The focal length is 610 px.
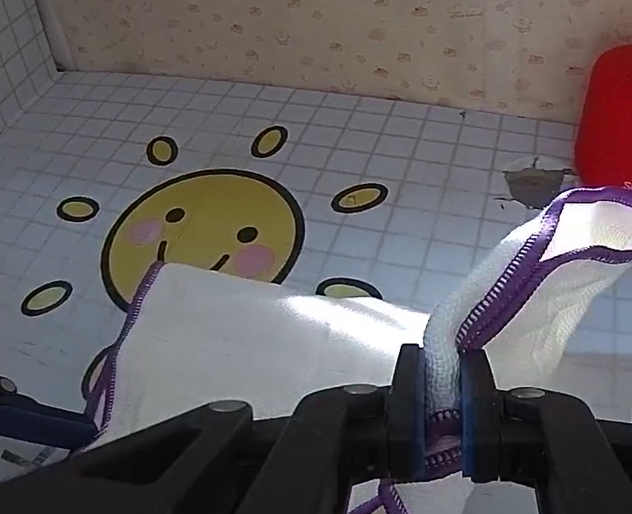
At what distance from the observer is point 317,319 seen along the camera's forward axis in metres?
0.28

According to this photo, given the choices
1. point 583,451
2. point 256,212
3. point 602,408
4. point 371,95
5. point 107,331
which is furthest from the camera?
point 371,95

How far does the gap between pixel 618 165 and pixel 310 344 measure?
0.18m

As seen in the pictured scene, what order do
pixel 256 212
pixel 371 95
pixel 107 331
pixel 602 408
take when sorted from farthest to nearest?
pixel 371 95
pixel 256 212
pixel 107 331
pixel 602 408

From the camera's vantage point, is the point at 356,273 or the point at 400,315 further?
the point at 356,273

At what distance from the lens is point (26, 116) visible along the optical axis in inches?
18.09

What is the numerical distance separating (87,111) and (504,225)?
0.32 m

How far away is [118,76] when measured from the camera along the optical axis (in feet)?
1.57

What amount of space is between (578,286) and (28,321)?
0.925ft

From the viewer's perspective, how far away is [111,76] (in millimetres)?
481

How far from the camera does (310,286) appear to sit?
31.1cm

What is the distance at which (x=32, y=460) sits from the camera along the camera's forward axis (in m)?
0.26

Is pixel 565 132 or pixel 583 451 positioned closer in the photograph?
pixel 583 451

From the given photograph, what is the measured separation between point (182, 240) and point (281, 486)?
0.929ft

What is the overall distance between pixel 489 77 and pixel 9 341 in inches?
13.11

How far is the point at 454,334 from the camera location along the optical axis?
15.5 centimetres

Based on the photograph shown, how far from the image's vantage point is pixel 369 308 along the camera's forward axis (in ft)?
0.91

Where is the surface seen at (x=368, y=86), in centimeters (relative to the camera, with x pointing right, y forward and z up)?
(3.5, 41.8, 11.9)

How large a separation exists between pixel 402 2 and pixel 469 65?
0.06 m

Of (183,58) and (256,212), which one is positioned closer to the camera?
(256,212)

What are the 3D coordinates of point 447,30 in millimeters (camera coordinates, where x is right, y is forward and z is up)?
(80, 363, 143)

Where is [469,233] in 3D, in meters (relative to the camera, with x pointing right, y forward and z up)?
(0.082, 0.323, 0.012)

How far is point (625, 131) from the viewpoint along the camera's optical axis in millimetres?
282
